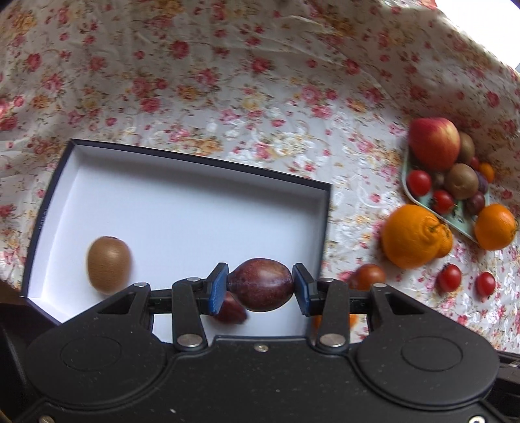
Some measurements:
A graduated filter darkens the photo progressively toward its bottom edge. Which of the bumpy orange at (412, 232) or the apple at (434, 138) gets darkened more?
the bumpy orange

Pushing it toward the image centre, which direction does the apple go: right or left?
left

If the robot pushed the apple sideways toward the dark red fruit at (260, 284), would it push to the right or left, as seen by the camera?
left

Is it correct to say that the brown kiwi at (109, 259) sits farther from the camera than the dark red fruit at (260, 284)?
yes

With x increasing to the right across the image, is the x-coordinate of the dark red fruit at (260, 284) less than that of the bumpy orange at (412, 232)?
yes

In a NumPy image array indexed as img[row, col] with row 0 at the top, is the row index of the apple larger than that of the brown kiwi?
no

